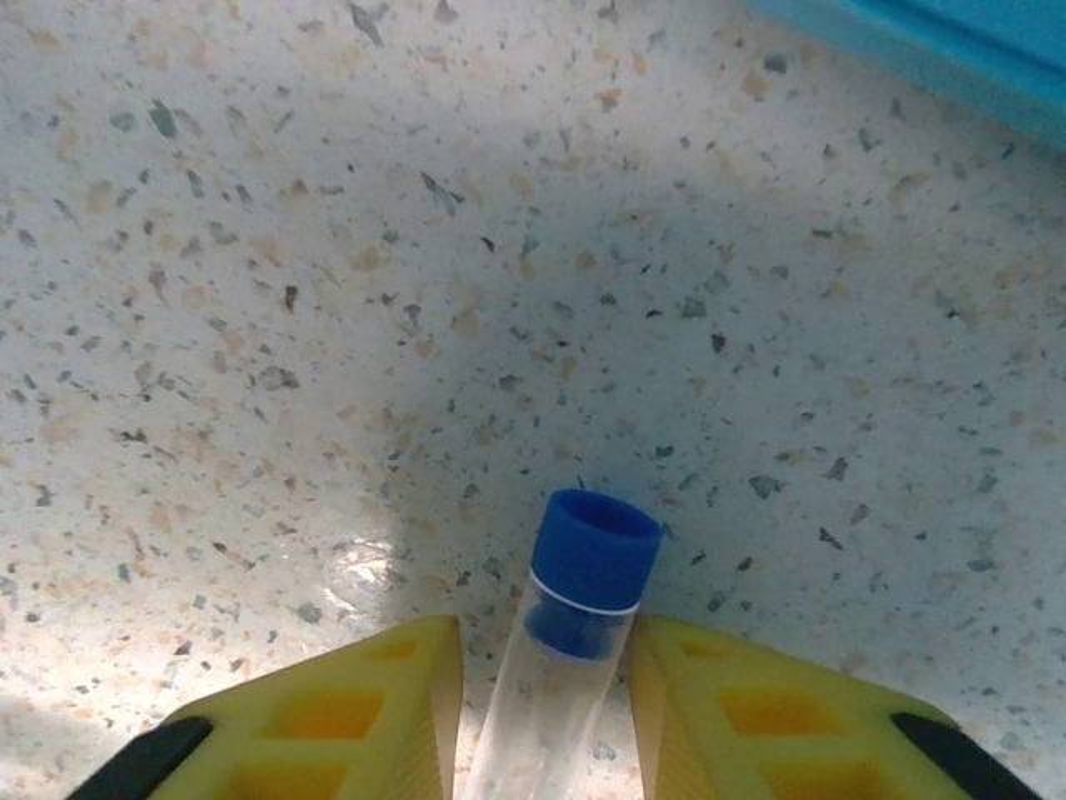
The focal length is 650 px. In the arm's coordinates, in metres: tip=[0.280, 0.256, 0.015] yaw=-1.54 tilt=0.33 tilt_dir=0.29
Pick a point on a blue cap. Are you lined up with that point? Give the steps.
Blue cap: pixel (587, 575)
Where the gripper would land: (545, 649)
Offset right in the picture ≈ 0.005 m
Offset up in the picture ≈ 0.015 m
Picture right, in the arm's axes = (cos(yaw), sin(yaw)) = (cos(-1.54), sin(-1.54)) = (0.031, -1.000)
Picture up, in the arm's axes = (-sin(yaw), cos(yaw)) = (1.000, 0.031)
Move = offset right · picture right + offset up · picture up = 0.005 · (0.031, -1.000) + 0.015 · (1.000, 0.031) = (0.015, -0.005) m
Target = tip + move = (0.280, 0.256) + (0.015, -0.005) = (0.295, 0.251) m
Distance to move = √(0.015² + (-0.005)²) = 0.016 m
Lined up (within 0.02 m)? 0.016 < 0.02, so yes
